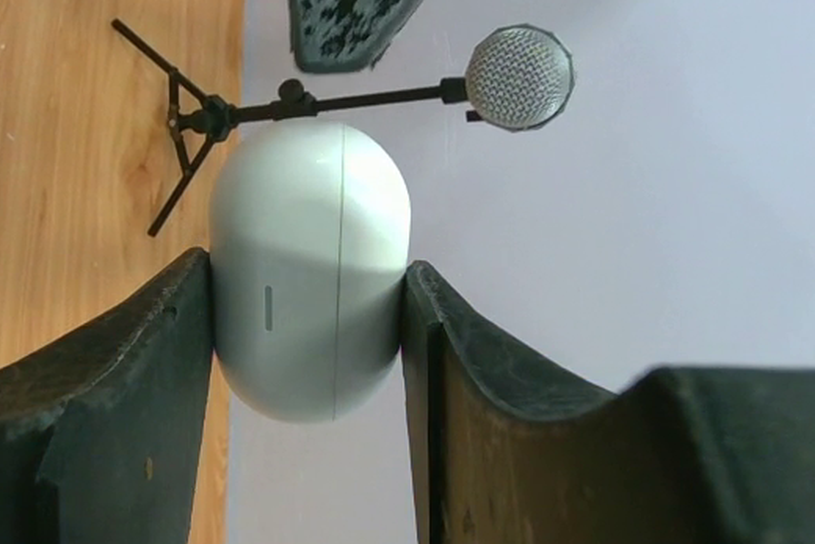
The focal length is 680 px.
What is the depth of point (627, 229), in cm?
58.1
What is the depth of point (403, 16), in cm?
11.4
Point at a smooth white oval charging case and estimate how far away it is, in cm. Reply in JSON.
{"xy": [311, 199], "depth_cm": 12.0}
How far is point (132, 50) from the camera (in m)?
0.601
